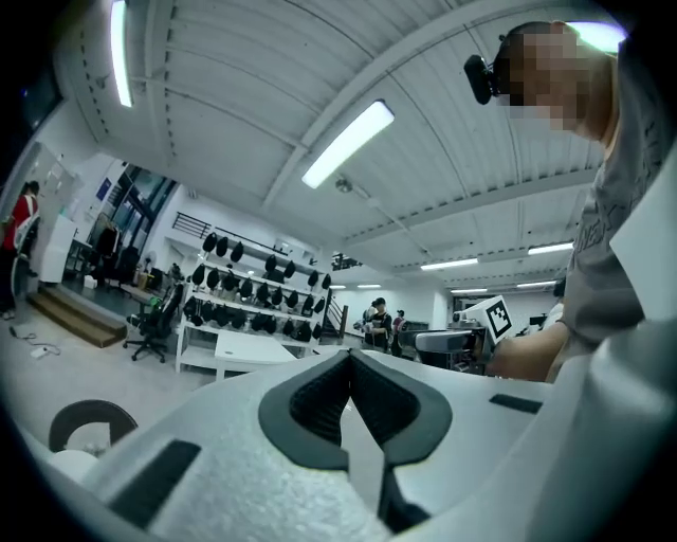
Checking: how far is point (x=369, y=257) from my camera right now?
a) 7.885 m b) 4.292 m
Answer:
b
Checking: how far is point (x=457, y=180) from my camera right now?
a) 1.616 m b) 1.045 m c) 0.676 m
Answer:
a
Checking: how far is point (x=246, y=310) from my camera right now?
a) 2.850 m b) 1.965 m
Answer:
b
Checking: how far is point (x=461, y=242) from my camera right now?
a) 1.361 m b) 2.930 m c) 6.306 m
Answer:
b
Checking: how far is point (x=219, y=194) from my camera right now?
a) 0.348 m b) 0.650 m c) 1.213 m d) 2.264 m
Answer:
d
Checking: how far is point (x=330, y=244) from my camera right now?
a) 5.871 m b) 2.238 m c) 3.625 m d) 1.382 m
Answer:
c
